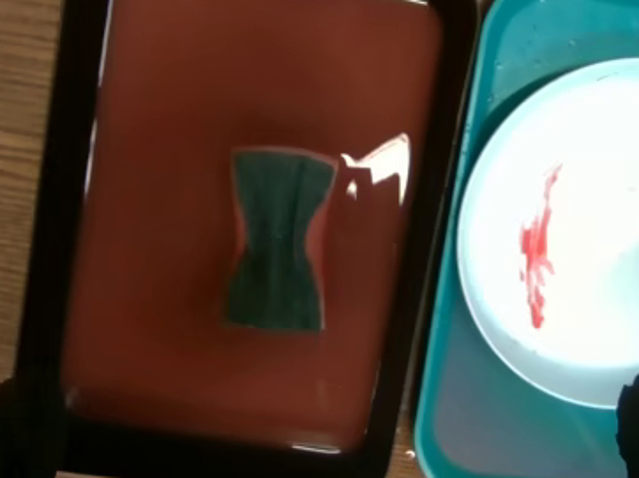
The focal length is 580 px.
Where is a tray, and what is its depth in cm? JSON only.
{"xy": [516, 448], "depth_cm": 33.2}
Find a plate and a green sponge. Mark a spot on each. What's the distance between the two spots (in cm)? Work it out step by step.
Plate: at (634, 170), depth ≈ 31.4 cm
Green sponge: at (281, 177), depth ≈ 27.8 cm
Difference across the image ≈ 19.0 cm
Depth difference = 31.4 − 27.8 = 3.6 cm
Total distance = √(difference across the image² + depth difference²) = √(19.0² + 3.6²) = 19.3 cm
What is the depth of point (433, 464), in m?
0.322
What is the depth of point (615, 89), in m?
0.302
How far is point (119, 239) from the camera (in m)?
0.304
